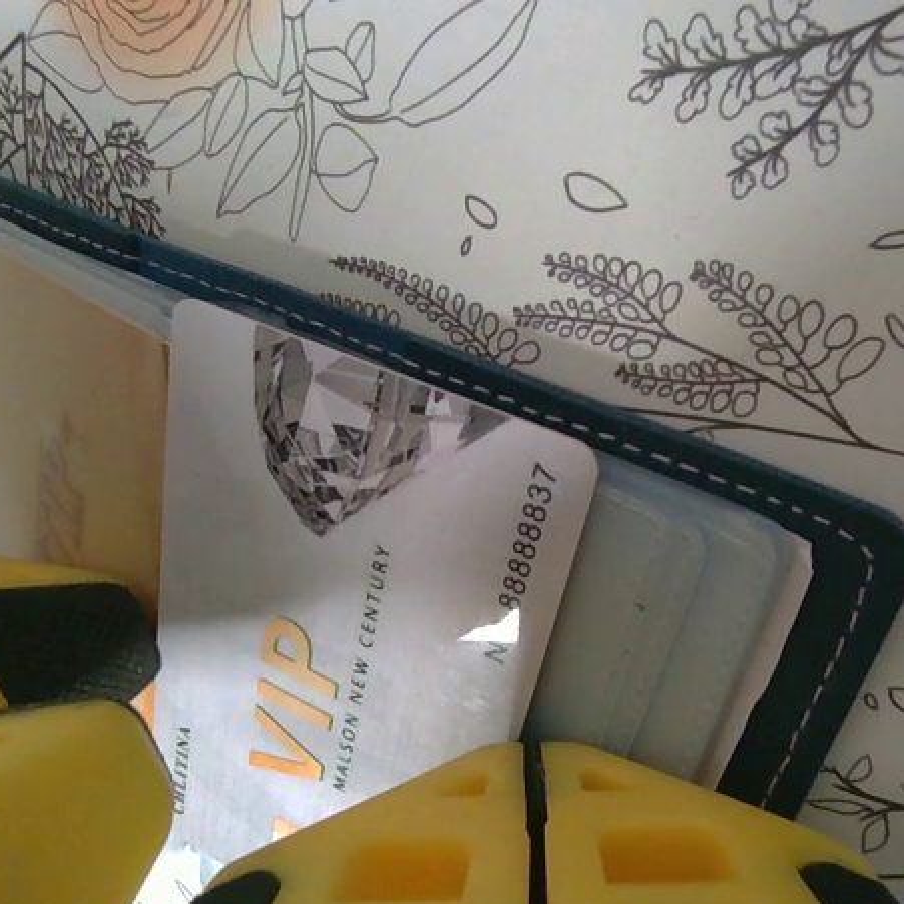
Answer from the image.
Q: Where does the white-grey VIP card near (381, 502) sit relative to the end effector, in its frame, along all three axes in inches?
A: You'd move 0.7 inches to the left, 1.3 inches up and 0.4 inches forward.
